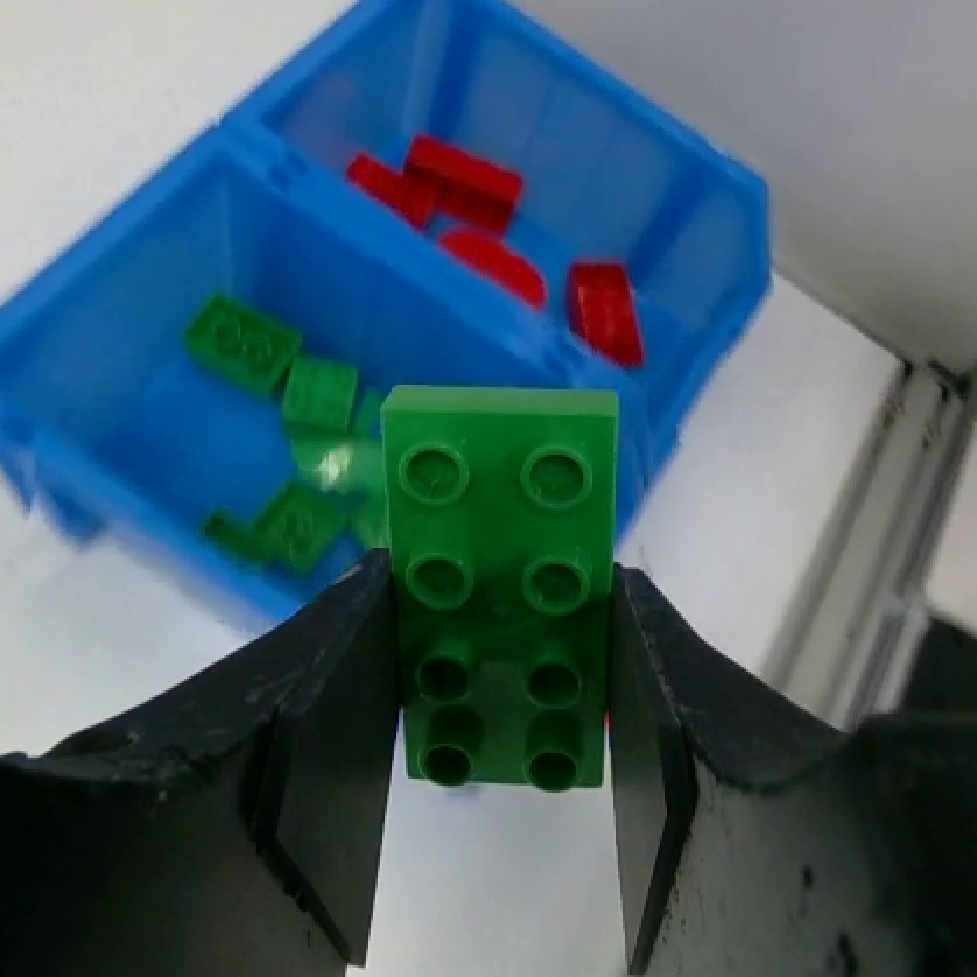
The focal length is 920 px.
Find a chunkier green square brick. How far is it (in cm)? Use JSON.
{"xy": [248, 348], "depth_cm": 42.9}
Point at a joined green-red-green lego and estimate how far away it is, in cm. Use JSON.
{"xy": [497, 472], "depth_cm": 12.1}
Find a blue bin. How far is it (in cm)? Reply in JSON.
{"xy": [108, 430], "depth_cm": 41.4}
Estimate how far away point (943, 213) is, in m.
0.535
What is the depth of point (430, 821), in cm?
39.6
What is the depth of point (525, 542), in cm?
12.5
